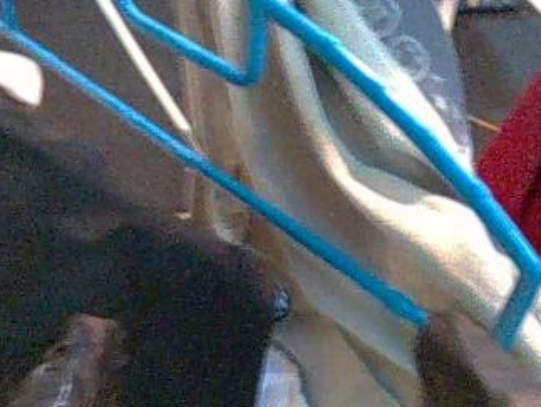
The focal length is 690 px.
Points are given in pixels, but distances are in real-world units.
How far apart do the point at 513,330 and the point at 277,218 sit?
0.089 metres

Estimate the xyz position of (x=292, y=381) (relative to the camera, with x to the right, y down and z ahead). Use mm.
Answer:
(9, 78, 295)

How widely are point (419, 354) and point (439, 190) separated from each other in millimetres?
114

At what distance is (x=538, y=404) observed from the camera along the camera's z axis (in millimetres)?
78

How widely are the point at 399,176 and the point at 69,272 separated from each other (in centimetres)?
11.7

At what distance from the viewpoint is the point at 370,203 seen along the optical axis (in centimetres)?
20.8

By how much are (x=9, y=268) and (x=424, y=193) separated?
0.147 m

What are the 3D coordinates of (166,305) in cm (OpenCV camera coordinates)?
(-3.7, 3.6, 23.5)

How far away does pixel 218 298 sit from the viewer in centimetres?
22.7

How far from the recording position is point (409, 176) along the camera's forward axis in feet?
0.698

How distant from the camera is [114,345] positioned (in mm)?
95

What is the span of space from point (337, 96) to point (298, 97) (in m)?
0.012

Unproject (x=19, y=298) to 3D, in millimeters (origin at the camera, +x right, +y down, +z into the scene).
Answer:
(-95, 36, 246)

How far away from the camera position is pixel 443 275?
20.0 cm

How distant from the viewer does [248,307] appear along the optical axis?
224mm

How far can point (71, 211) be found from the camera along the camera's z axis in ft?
0.735

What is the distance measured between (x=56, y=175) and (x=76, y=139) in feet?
0.046

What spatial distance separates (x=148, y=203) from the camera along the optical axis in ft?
0.721
